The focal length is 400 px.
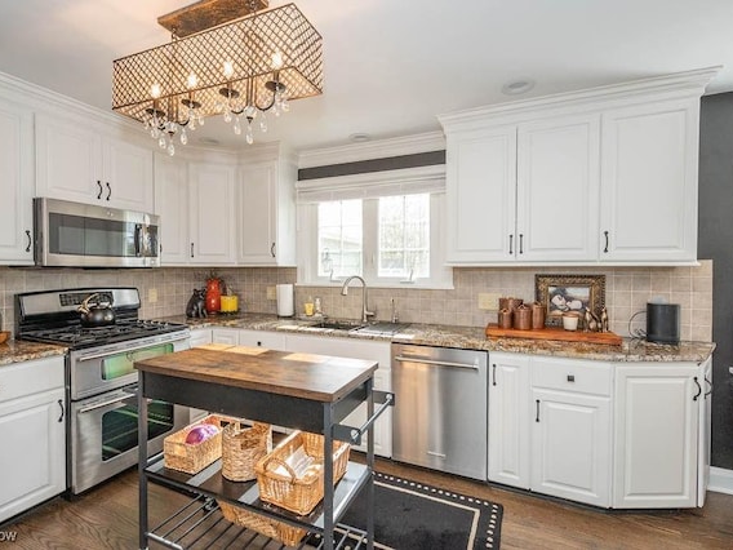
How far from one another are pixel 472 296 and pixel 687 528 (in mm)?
1753

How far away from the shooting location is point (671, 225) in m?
2.32

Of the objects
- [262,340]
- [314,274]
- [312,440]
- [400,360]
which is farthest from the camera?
[314,274]

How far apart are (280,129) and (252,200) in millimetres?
761

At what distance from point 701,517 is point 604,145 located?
7.11 feet

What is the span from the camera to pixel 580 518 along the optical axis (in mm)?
2194

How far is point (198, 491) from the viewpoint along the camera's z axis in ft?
5.26

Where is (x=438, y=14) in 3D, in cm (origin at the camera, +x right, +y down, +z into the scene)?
(31, -111, 170)

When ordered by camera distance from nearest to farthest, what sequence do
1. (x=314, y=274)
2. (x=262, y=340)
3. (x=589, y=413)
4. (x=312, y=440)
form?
(x=312, y=440)
(x=589, y=413)
(x=262, y=340)
(x=314, y=274)

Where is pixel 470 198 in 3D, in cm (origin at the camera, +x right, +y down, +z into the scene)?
(73, -54, 279)

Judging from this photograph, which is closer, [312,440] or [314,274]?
[312,440]

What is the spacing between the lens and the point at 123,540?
1.96 m

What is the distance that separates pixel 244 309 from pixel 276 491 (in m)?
2.66

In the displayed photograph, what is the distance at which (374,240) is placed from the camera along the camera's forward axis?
346 centimetres

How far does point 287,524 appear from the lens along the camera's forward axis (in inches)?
59.4

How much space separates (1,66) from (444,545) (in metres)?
3.41

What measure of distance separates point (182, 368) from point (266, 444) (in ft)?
1.79

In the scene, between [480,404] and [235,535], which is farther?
[480,404]

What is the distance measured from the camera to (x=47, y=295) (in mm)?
2669

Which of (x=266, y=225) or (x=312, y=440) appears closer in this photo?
(x=312, y=440)

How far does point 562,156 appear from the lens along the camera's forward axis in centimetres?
254

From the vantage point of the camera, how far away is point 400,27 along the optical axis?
1.79 m

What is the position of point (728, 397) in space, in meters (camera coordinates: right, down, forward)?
(2.25, 0.76, 2.51)
